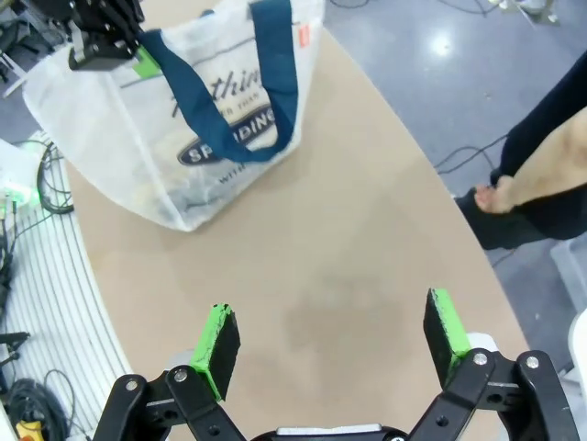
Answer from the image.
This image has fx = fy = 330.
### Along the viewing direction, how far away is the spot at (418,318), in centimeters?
about 44.5 cm

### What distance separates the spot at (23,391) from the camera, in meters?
about 0.493 m

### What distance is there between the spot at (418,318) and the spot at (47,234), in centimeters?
about 73.4 cm

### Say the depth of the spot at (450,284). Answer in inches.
about 17.6 in

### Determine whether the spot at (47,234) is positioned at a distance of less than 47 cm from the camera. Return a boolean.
false

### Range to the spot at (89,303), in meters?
about 0.544 m

